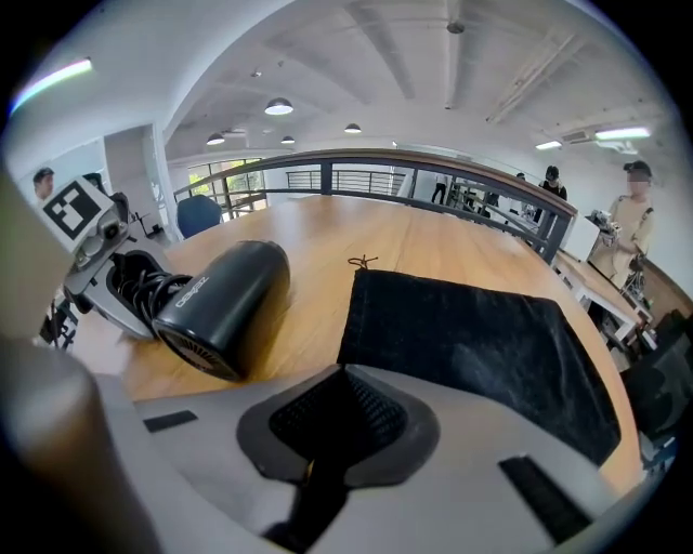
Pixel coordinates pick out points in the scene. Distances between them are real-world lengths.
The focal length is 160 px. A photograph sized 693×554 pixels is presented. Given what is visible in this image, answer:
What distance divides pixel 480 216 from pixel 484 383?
80.8 centimetres

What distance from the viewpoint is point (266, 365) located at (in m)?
0.11

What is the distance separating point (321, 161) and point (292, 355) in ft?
3.22

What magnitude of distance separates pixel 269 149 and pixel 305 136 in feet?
4.93

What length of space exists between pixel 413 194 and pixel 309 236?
245.08 inches

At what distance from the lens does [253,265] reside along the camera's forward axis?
116mm

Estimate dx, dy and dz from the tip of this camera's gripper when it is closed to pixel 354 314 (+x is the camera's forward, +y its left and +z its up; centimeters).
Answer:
(3.6, -1.4, 2.5)

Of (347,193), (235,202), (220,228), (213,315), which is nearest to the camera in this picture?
(213,315)

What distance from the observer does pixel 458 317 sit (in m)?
0.14

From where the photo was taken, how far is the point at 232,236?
32.4cm

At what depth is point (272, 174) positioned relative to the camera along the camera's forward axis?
543.6 centimetres

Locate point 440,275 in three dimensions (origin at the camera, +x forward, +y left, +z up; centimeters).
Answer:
(22.1, -13.8, 1.1)

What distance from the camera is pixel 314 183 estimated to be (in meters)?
5.58

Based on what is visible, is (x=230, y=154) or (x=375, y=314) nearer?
(x=375, y=314)

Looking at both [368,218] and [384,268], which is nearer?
[384,268]

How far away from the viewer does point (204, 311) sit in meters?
0.07

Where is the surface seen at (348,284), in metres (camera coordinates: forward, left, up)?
(0.199, -0.002, -0.002)

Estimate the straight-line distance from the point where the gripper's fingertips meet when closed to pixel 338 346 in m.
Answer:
0.02

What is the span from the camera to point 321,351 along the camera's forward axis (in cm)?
12.7

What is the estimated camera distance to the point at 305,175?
574.7 centimetres

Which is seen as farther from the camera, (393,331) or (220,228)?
(220,228)

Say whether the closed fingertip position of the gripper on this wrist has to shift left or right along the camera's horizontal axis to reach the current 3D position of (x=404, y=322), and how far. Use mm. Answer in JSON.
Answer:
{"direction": "right", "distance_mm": 58}

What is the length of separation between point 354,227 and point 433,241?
178 mm

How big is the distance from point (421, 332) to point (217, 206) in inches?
71.33

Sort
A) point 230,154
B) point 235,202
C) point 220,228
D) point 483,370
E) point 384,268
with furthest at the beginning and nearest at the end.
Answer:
1. point 235,202
2. point 230,154
3. point 220,228
4. point 384,268
5. point 483,370

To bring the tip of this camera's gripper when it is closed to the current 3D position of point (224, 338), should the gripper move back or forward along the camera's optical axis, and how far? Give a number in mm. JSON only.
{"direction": "back", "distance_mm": 31}

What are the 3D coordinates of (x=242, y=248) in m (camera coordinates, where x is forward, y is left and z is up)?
(0.125, 0.090, 0.030)
